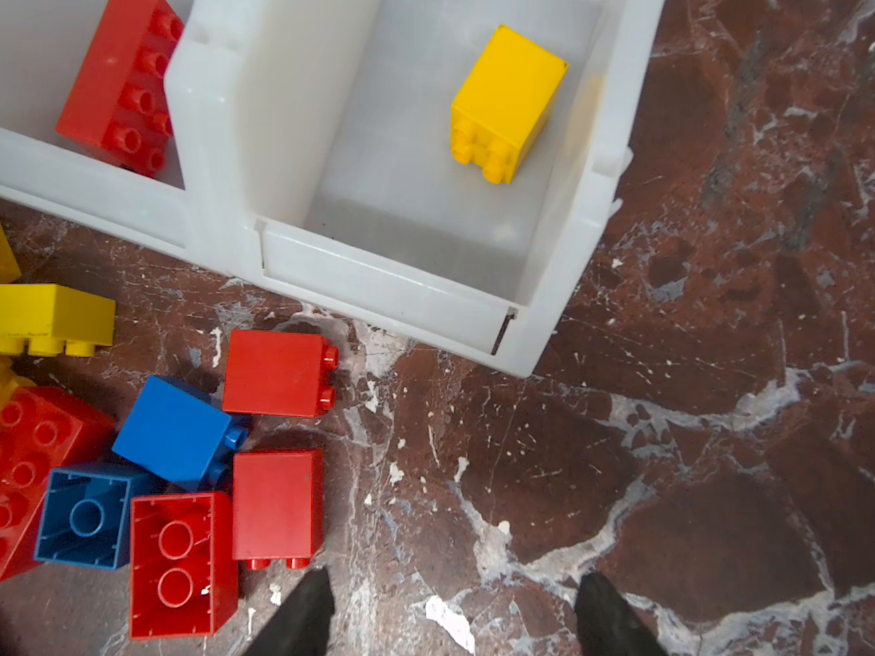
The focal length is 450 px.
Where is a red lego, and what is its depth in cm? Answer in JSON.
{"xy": [49, 431], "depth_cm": 17.9}
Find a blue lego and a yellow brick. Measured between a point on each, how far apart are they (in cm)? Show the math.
Blue lego: at (85, 525), depth ≈ 17.5 cm
Yellow brick: at (501, 107), depth ≈ 17.4 cm
Difference in the image plane ≈ 22.1 cm
Depth difference = 17.5 - 17.4 = 0.1 cm
Total distance = sqrt(difference in the image plane^2 + depth difference^2) = sqrt(22.1^2 + 0.1^2) = 22.1 cm
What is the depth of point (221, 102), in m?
0.13
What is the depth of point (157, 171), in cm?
20.1
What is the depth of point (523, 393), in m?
0.20
